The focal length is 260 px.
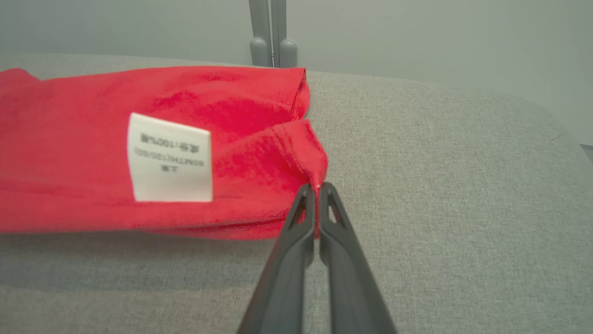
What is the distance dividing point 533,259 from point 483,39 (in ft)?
1.641

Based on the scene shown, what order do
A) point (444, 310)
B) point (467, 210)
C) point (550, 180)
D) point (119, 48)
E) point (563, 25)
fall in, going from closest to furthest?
point (444, 310) < point (467, 210) < point (550, 180) < point (563, 25) < point (119, 48)

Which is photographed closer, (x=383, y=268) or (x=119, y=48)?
(x=383, y=268)

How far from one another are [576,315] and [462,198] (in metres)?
0.122

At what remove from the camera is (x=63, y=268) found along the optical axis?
0.609 ft

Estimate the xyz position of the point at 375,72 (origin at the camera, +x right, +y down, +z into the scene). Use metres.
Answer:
(0.192, -0.228, 0.615)

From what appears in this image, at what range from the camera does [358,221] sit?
0.699 ft

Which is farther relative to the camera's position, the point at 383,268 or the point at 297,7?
the point at 297,7

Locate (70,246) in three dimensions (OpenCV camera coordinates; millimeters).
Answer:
(-171, 60, 194)

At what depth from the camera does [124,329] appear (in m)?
0.168

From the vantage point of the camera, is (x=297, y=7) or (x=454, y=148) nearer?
(x=454, y=148)

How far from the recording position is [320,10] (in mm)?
515

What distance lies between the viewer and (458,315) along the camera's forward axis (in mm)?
179

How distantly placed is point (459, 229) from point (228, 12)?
0.565 meters

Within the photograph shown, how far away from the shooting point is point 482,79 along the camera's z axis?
1.919 ft

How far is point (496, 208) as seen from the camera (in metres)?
0.228

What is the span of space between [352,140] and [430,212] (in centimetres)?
10.0

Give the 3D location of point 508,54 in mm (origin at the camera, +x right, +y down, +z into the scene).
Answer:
(460, -244, 527)

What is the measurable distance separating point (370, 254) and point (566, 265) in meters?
0.176

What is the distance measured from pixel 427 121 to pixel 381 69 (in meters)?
0.370

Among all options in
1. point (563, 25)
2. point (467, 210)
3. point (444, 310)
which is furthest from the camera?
point (563, 25)

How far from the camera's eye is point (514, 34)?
1.619 feet

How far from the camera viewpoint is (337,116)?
0.928ft
